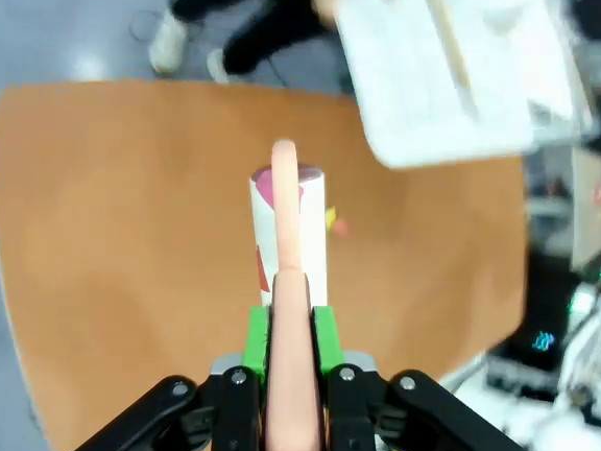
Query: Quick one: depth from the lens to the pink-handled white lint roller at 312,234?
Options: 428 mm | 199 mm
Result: 199 mm
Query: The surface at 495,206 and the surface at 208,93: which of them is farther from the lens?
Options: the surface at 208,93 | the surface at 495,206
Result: the surface at 495,206
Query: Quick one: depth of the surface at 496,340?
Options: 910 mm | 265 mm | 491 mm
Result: 910 mm
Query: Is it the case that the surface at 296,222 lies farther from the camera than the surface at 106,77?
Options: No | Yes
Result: No
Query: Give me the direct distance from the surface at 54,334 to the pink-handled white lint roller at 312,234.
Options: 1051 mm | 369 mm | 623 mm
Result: 369 mm
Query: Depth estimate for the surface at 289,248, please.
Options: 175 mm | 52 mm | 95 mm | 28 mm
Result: 175 mm
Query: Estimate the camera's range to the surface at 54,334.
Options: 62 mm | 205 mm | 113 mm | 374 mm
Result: 374 mm
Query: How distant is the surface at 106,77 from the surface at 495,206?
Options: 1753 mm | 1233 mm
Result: 1233 mm
